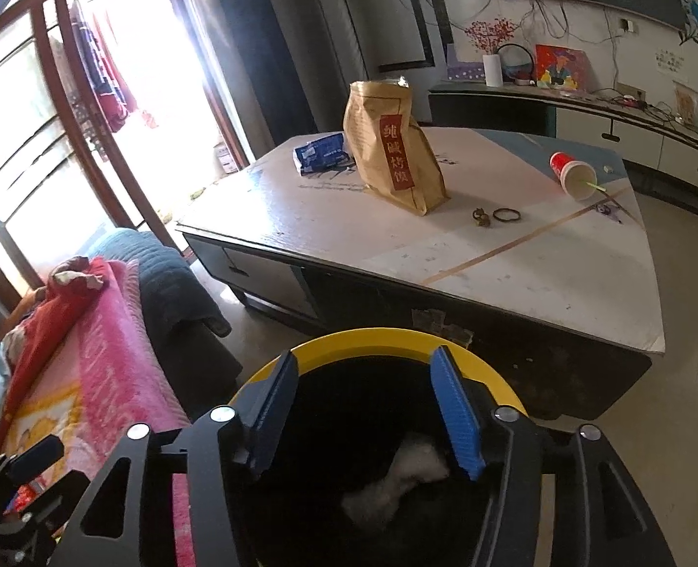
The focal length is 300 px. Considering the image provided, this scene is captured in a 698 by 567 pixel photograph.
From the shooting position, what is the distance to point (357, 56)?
1511 millimetres

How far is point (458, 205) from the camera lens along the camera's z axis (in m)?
0.528

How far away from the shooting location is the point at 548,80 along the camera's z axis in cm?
111.8

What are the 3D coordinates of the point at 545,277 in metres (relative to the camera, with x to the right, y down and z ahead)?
(0.276, -0.008, 0.360)

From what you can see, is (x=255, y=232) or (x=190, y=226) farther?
(x=190, y=226)

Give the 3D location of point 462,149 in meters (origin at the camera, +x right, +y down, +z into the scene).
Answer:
(0.301, -0.362, 0.708)

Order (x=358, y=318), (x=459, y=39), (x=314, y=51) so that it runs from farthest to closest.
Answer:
(x=314, y=51)
(x=459, y=39)
(x=358, y=318)

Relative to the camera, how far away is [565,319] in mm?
307

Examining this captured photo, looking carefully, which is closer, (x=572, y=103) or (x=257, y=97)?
(x=572, y=103)

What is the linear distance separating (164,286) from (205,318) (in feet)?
0.474

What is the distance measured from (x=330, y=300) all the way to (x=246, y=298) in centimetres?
66.4

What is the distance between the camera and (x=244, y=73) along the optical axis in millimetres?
1297

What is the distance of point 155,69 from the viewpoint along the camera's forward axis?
1483 mm

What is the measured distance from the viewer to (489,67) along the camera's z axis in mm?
1196

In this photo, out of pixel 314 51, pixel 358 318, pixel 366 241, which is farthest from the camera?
pixel 314 51

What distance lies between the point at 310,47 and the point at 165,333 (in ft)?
6.270

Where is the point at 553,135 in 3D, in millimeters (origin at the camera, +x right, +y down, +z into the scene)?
(1033, -762, 1133)

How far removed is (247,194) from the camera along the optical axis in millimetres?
884

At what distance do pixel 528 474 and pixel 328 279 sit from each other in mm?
503

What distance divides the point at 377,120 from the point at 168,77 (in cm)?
229.9

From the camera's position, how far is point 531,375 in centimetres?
39.9

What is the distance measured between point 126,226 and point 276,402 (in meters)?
1.721

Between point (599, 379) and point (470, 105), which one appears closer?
point (599, 379)
